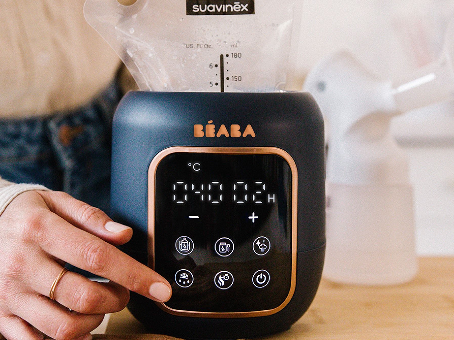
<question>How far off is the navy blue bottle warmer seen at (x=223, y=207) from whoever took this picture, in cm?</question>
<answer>46.7 cm.</answer>
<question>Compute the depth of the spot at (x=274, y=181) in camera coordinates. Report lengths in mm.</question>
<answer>469 mm.</answer>
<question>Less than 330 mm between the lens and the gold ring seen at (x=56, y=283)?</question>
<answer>No.</answer>
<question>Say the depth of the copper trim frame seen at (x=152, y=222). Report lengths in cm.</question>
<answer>47.3 cm.</answer>
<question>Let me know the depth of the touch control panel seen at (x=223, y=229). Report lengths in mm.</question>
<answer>467 mm.</answer>
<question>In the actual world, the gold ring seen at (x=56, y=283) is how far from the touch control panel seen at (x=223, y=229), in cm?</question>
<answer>10.1 cm.</answer>
